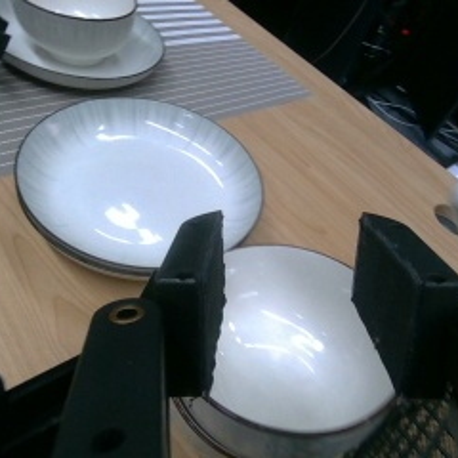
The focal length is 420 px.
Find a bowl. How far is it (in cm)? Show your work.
Location: (79, 29)
Edges: (25, 33), (128, 33)
Size in pixels = 128 - 25 = 103 px
Real size ≈ 9.3 cm
Depth = focal length × real size / size in pixels = 420 × 9.3 / 103 = 37.9 cm
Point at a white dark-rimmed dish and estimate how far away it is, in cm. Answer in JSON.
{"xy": [296, 367], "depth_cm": 23.2}
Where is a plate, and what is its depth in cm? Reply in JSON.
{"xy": [130, 166], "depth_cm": 34.9}
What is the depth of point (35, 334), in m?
0.25
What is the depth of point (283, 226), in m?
0.37
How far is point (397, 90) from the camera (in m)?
2.15
